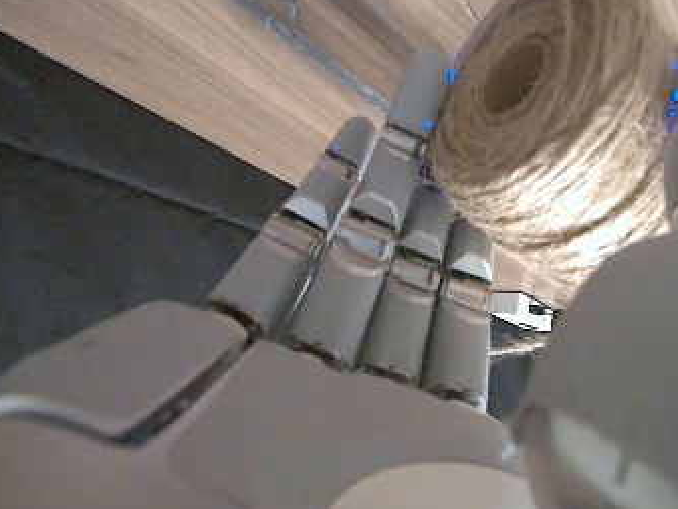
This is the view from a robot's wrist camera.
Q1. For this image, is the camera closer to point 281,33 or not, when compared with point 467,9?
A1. No.

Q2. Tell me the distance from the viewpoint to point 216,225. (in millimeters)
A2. 575 millimeters.

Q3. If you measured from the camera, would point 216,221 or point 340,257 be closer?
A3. Point 340,257.

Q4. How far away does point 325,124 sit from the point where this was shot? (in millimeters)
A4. 457 millimeters.

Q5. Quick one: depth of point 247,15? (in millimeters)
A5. 344 millimeters.

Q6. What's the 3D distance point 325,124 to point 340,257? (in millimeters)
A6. 362 millimeters.

